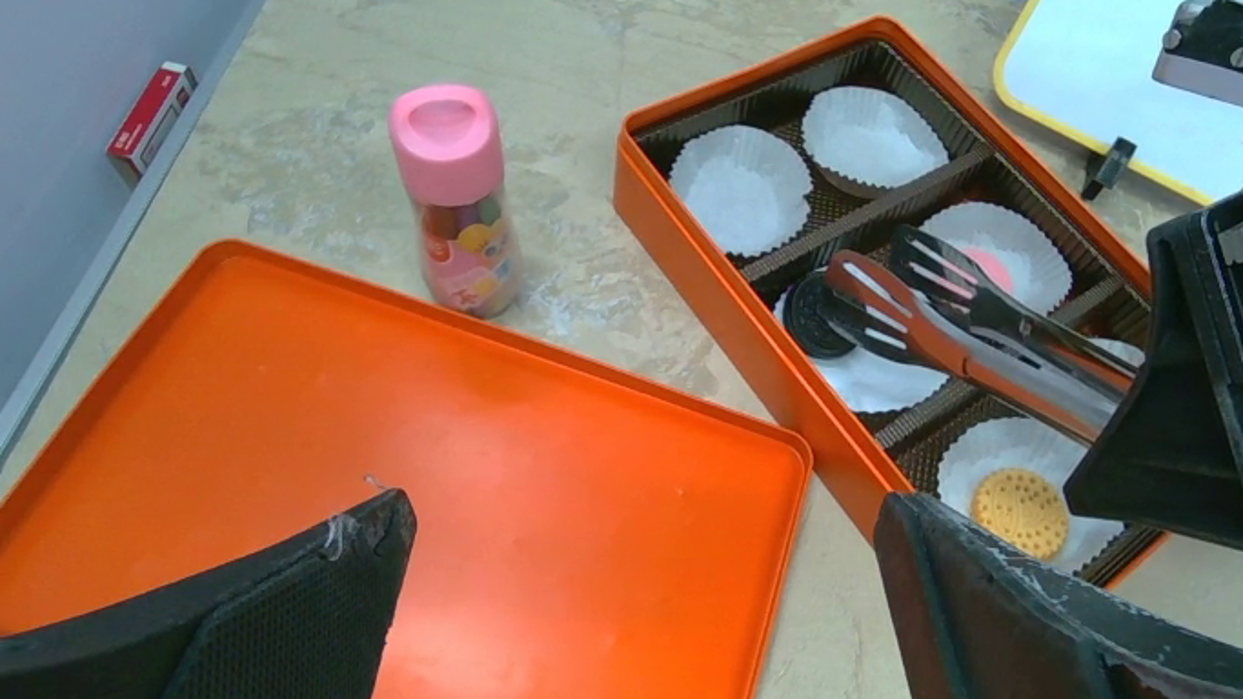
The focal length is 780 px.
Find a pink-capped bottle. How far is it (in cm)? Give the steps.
Location: (443, 122)
Edge pixels: (414, 212), (502, 191)
Size in pixels = sqrt((502 - 414)**2 + (212 - 191)**2) = 90 px
Physical size ~ 3.8 cm
Distance = focal length * physical size / size in pixels = 780 * 3.8 / 90 = 32.9 cm
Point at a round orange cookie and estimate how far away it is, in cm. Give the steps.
Location: (1016, 501)
Edge pixels: (982, 482), (1067, 535)
Size in pixels = sqrt((1067 - 982)**2 + (535 - 482)**2) = 100 px
Physical size ~ 4.7 cm
Distance = focal length * physical size / size in pixels = 780 * 4.7 / 100 = 36.7 cm
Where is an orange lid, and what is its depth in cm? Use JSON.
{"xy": [297, 388], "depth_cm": 37.1}
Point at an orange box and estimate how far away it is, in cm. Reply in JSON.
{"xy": [876, 459], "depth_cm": 34.0}
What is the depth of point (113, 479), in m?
0.342
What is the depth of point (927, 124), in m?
0.477
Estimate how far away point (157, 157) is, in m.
0.439
